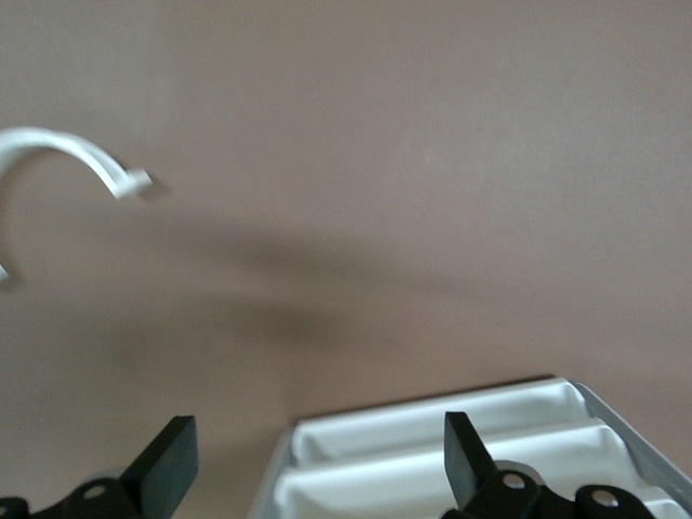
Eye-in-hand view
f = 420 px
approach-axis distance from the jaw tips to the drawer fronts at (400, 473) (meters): 0.15
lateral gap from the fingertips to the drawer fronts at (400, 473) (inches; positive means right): +2
